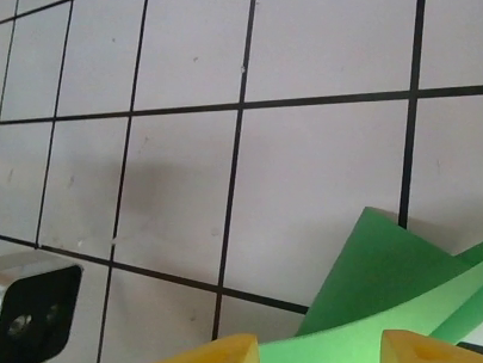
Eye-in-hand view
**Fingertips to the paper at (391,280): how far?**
around 10.7 centimeters

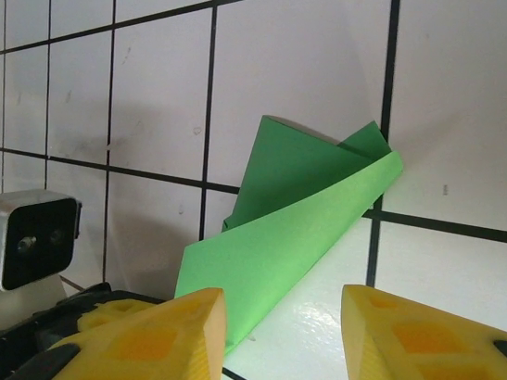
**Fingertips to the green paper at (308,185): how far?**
around 7.6 centimeters

